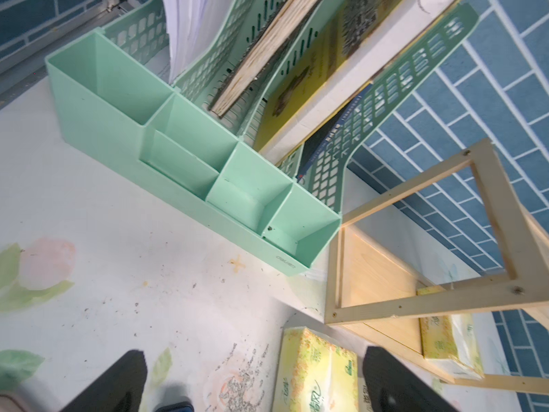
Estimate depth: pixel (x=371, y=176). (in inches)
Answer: about 24.1 in
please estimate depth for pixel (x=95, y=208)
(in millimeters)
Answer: about 228 mm
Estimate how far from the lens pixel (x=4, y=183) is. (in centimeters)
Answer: about 19.3 cm
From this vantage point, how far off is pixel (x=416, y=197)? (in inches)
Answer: about 25.4 in
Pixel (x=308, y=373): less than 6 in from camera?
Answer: nope
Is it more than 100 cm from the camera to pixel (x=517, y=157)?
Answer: nope
